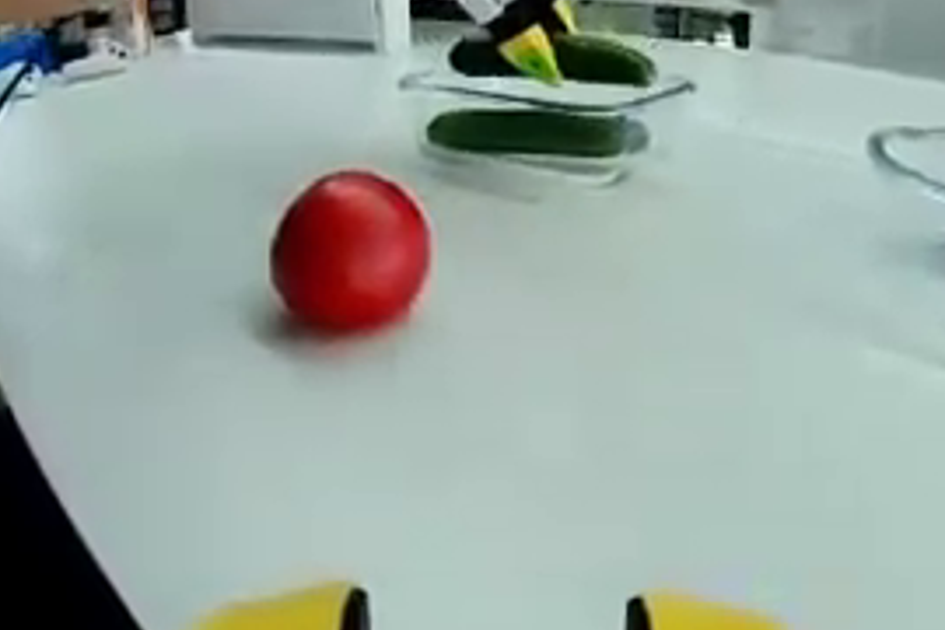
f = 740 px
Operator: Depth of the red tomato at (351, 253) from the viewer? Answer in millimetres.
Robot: The red tomato at (351, 253) sits about 296 mm away.
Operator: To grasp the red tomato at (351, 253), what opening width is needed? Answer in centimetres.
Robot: I'd put it at 6.7 cm.
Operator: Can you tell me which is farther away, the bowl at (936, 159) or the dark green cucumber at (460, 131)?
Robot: Farther: the dark green cucumber
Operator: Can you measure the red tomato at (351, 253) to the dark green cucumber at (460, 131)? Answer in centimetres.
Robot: That's roughly 25.7 cm.
